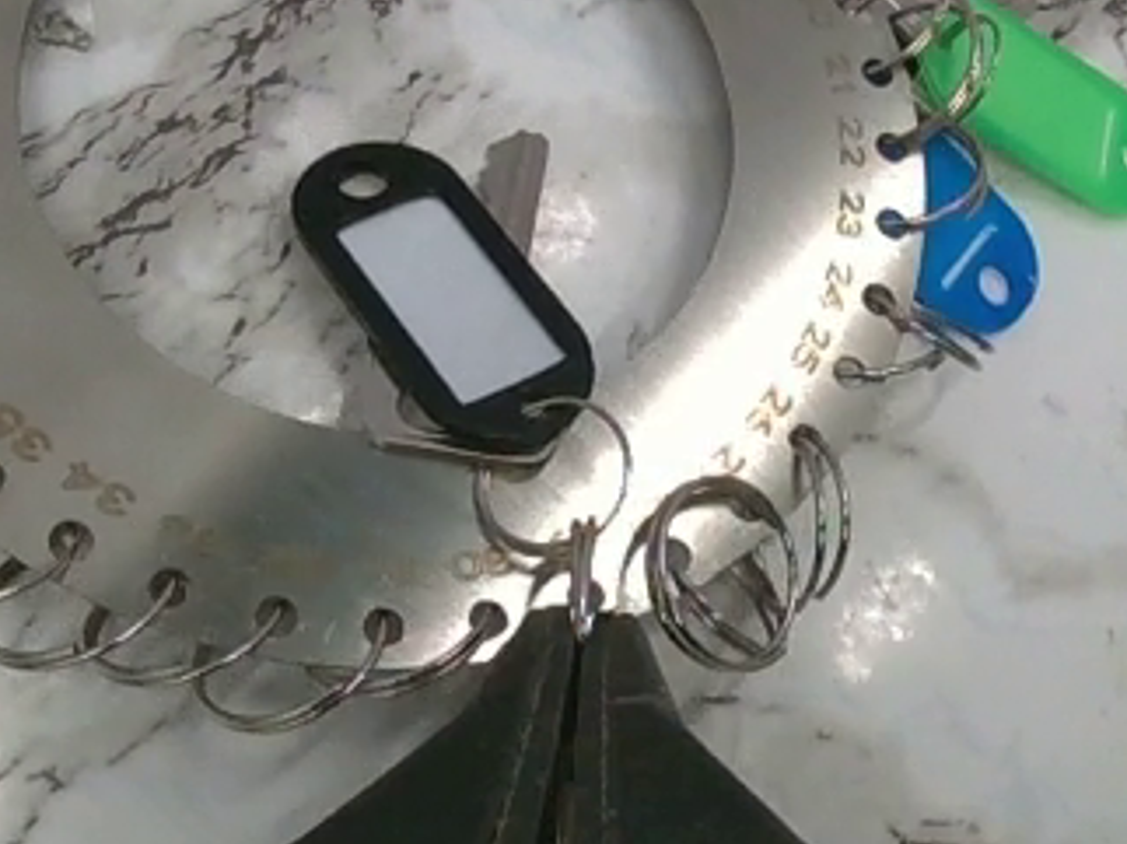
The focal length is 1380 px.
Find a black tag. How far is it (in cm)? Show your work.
Location: (467, 327)
Edges: (331, 155), (554, 439)
Size in the image = sqrt((554 - 331)**2 + (439 - 155)**2) = 361 px
Physical size ~ 4.5 cm
Distance from the camera = focal length * physical size / size in the image = 1380 * 4.5 / 361 = 17.2 cm
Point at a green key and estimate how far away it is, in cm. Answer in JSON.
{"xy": [1048, 110], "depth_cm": 20.1}
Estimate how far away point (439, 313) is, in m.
0.163
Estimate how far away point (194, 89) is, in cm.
17.1
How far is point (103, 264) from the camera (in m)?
0.163
